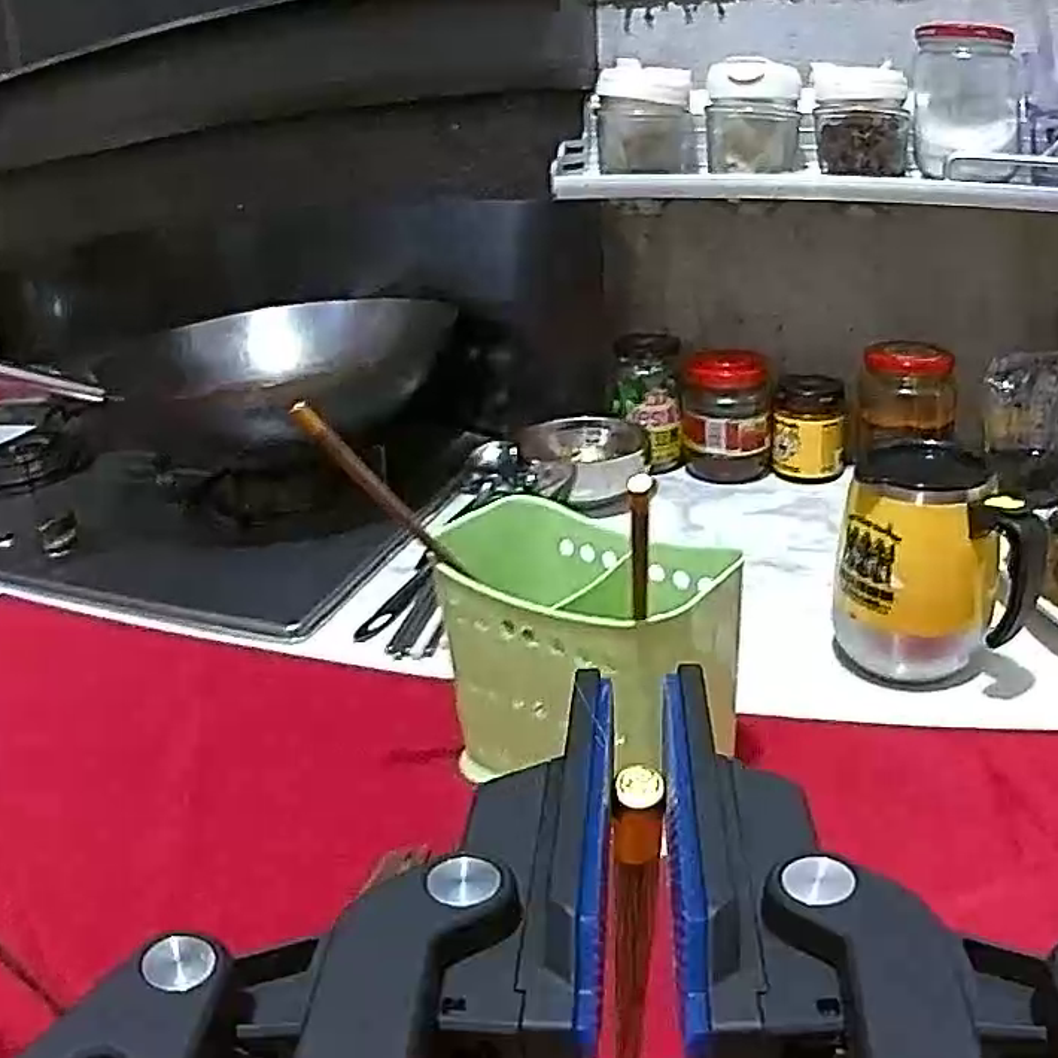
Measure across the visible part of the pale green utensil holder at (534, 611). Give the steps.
True span ≈ 14.2 cm
Opposite edges: (447, 643), (740, 619)
Span in pixels = √((740 − 447)² + (643 − 619)²) = 294 px
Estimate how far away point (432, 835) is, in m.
0.426
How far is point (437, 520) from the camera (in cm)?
79.7
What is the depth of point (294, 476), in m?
0.780
